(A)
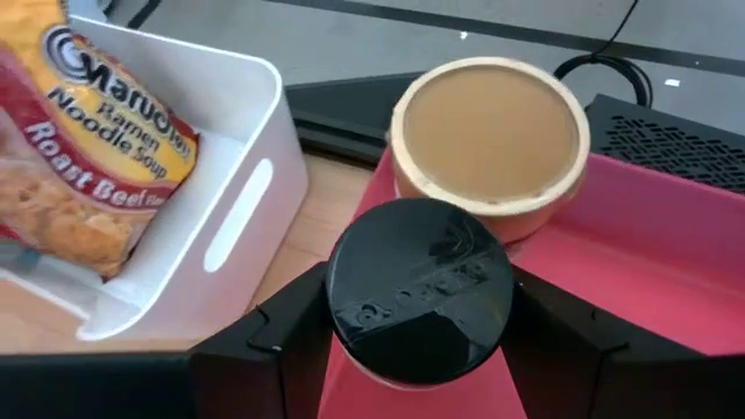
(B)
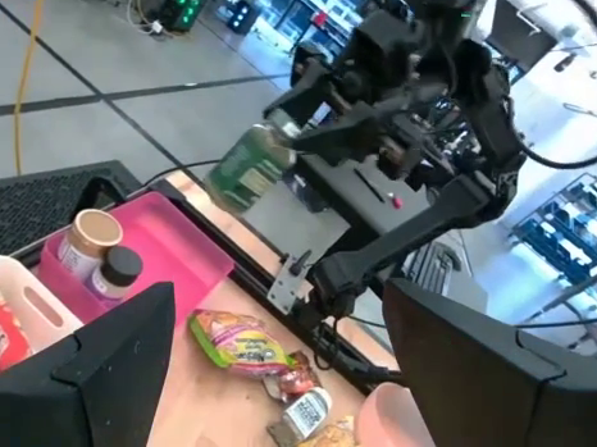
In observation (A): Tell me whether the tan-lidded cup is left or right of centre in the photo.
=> right
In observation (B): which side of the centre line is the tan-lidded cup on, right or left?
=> left
